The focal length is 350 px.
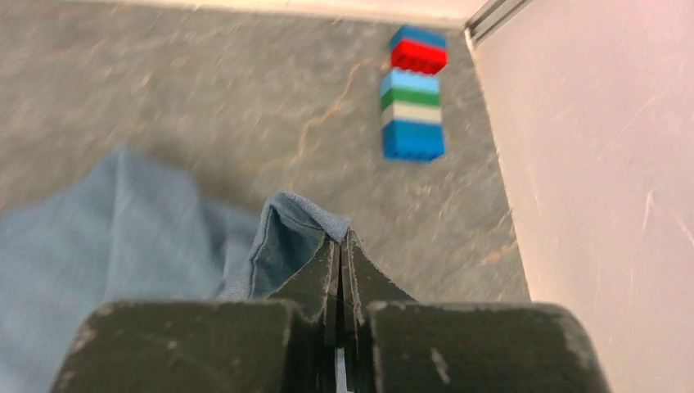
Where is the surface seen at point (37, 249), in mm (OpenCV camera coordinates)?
(-208, 35, 237)

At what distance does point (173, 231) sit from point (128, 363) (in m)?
0.245

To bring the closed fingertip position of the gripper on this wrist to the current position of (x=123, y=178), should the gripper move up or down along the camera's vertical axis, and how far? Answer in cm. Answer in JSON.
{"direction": "up", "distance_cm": 3.1}

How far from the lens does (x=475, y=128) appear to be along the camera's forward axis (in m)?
0.480

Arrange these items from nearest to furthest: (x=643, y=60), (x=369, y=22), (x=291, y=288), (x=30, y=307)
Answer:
(x=291, y=288)
(x=30, y=307)
(x=643, y=60)
(x=369, y=22)

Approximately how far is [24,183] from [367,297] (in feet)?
1.138

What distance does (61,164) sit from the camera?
0.304 metres

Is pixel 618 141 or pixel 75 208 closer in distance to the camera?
pixel 75 208

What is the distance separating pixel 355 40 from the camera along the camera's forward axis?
436mm

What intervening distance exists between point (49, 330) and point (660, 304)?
0.536 metres

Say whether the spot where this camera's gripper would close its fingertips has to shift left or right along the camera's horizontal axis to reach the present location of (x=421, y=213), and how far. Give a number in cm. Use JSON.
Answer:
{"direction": "right", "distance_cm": 9.4}

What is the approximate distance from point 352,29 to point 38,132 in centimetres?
34.0

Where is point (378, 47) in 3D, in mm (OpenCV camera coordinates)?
(42, -190, 447)

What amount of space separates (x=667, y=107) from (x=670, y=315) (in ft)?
0.685

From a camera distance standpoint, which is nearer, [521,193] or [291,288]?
[291,288]

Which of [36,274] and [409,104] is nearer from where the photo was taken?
[36,274]

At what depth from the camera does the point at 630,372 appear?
0.397 metres

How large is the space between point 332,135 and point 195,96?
14.8cm

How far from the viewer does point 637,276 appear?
38.0cm

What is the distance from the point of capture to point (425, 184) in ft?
1.427

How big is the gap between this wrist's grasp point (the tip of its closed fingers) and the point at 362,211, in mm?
249

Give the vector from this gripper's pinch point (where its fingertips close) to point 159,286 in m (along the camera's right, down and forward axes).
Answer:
(-0.126, 0.044, 0.091)

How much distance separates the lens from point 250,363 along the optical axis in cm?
3.0

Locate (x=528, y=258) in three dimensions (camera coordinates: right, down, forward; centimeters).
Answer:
(24.9, 8.2, 47.8)

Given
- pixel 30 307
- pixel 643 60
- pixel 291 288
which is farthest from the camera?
pixel 643 60

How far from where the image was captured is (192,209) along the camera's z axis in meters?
0.262

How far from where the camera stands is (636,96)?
1.196ft
